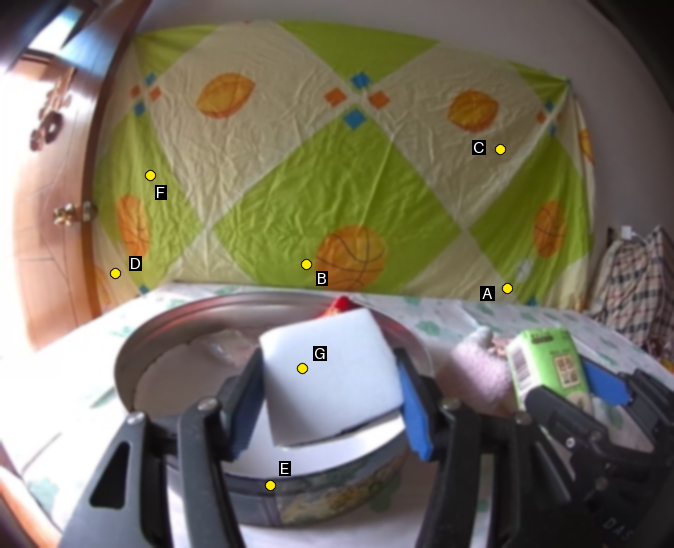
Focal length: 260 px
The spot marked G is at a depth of 10.2 centimeters.
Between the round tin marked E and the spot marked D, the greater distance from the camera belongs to the spot marked D.
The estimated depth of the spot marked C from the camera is 43.3 centimeters.
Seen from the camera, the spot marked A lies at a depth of 54.3 centimeters.
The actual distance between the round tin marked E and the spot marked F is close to 65.9 centimeters.
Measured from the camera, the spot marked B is 53.1 centimeters away.
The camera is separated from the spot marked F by 46.4 centimeters.
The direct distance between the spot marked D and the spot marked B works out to 59.4 centimeters.
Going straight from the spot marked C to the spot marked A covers 34.5 centimeters.
